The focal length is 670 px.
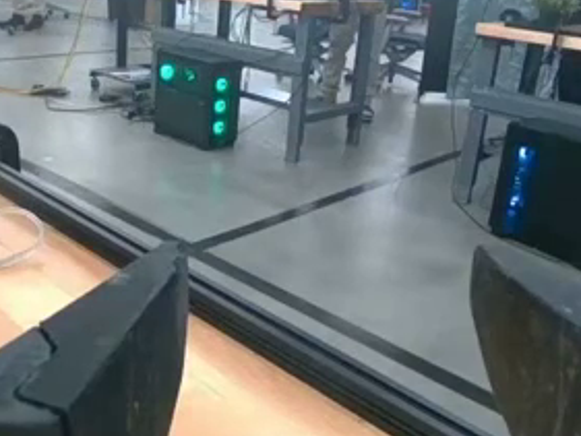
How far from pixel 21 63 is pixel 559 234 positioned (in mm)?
3731

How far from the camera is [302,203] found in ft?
10.294

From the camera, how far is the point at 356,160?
3.816m

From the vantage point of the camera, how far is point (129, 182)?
3218 mm

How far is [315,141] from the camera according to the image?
13.511 ft

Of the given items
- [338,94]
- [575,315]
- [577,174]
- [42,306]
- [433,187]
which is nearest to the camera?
[575,315]

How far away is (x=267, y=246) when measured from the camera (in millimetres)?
2674

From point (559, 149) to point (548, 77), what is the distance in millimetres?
472

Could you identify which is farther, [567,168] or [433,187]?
[433,187]

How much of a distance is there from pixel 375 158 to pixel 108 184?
5.079 ft

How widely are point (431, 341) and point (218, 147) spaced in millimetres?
2077

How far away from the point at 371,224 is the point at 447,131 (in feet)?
5.995

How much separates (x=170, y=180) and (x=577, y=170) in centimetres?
182.1

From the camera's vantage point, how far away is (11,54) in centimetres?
479.0

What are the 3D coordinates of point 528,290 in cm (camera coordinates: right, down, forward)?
(2.9, 0.9, 8.4)

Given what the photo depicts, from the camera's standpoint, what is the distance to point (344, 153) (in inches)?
154.67

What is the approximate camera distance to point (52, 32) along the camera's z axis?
528.3 centimetres

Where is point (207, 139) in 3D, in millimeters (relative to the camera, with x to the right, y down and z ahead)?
(-473, -448, 3764)

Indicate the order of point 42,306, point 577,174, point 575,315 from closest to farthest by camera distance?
point 575,315
point 42,306
point 577,174

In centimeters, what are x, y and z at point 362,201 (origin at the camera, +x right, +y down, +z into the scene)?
(34.1, -8.3, 322.5)

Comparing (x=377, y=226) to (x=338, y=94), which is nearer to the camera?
(x=377, y=226)

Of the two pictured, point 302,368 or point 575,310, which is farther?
point 302,368

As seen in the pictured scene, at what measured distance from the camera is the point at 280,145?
156.24 inches
